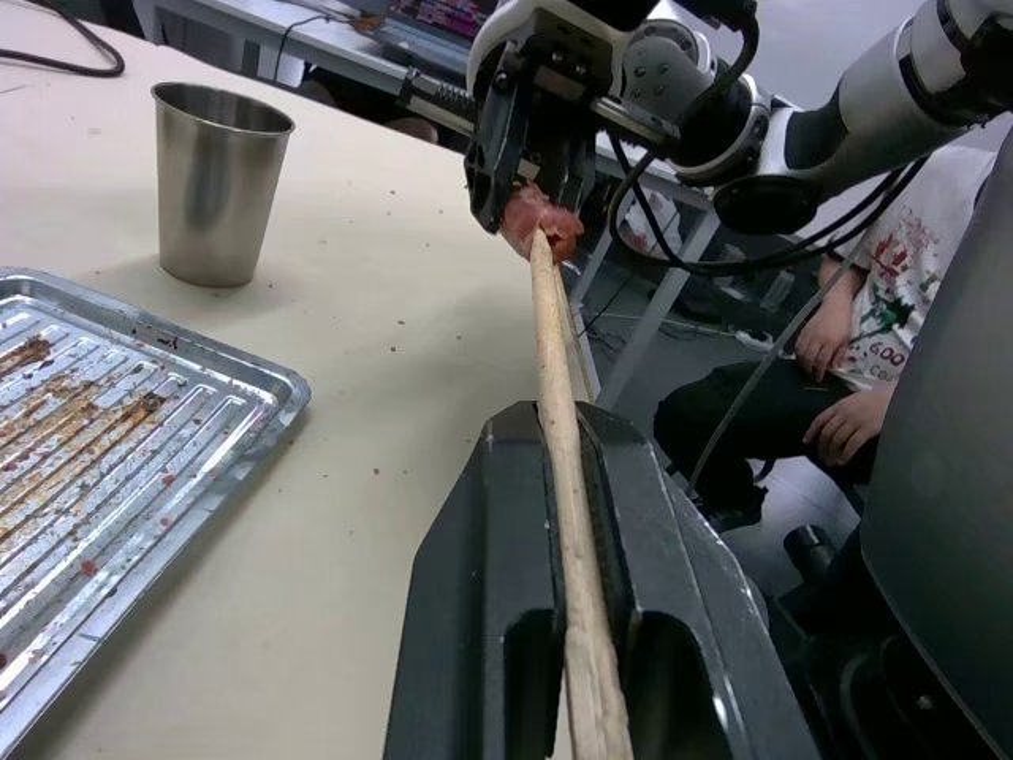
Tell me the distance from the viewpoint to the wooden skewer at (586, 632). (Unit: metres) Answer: approx. 0.062 metres
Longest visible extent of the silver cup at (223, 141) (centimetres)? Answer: approx. 9.7 centimetres
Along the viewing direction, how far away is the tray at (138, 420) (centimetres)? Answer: approx. 22.4 centimetres
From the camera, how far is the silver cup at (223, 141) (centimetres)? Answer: approx. 28.6 centimetres
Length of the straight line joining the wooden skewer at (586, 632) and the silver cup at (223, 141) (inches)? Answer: approx. 11.7 inches
